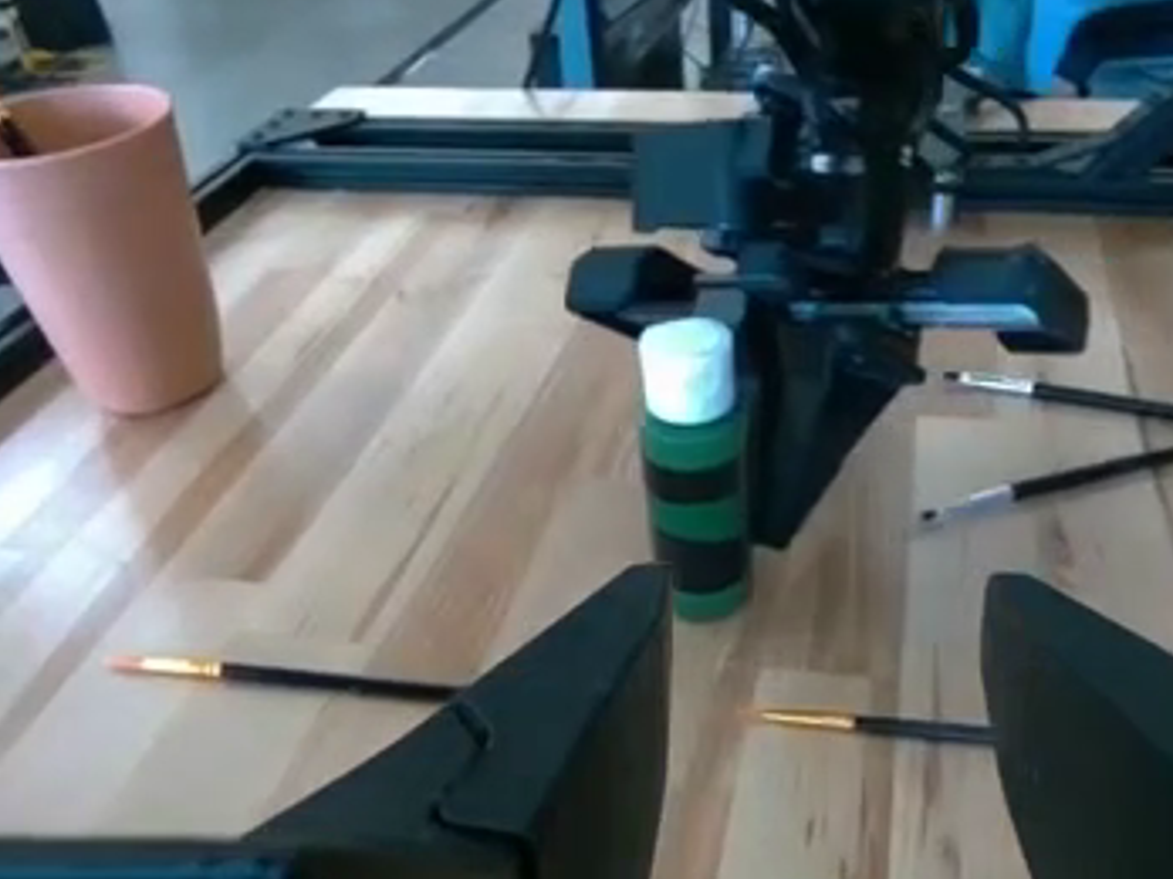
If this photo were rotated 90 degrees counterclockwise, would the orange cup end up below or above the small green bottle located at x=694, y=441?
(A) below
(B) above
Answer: A
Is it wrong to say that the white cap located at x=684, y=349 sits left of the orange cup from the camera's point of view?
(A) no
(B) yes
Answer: B
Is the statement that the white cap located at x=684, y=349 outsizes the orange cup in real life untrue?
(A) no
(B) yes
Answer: B
